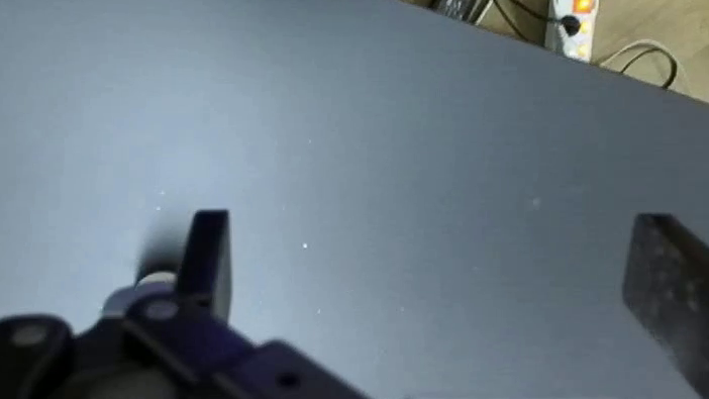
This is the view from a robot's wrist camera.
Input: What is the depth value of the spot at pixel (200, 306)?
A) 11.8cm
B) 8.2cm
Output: A
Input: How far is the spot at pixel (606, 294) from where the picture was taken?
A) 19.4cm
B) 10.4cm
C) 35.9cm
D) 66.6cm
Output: D
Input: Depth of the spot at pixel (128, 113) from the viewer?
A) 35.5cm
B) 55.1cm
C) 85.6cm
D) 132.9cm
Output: B
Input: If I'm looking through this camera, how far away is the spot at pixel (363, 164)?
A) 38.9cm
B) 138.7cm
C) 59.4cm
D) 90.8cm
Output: C
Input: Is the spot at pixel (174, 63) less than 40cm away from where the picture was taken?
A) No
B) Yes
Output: A
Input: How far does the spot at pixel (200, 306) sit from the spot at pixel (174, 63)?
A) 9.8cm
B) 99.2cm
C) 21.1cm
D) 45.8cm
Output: D
